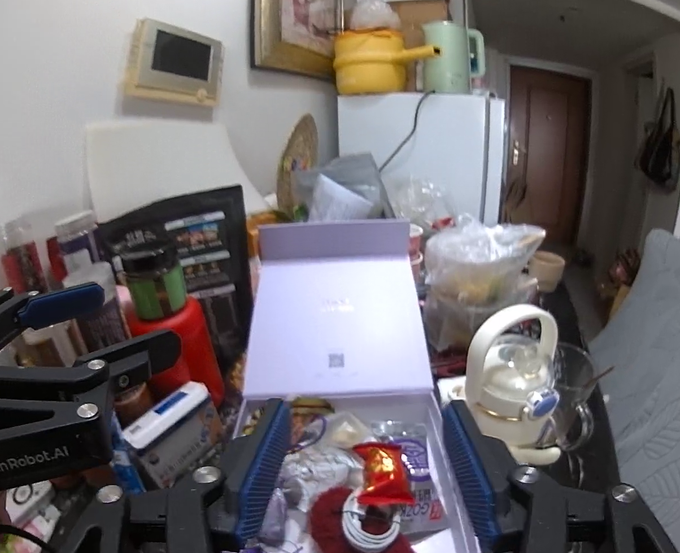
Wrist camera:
<question>is the surface at [552, 275] closer than 1000 mm to the camera</question>
<answer>Yes</answer>
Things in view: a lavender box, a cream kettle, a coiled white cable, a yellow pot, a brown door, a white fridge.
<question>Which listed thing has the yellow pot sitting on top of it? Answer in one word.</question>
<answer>Fridge</answer>
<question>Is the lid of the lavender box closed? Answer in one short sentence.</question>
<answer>No, the lid of the lavender box is open.</answer>
<question>Is the distance from the camera to the green label near [154, 284] greater than the distance to the cream lidded bottle near [515, 380]?</question>
<answer>Yes</answer>
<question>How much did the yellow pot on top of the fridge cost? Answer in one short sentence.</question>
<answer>The photo can't tell me what the yellow pot cost.</answer>
<question>So how far away from us is the surface at [348, 234] in this picture? Answer in millimeters. Roughly is fine. Use a full sentence.</question>
<answer>Looking through the camera, the surface at [348, 234] is about 506 mm away.</answer>
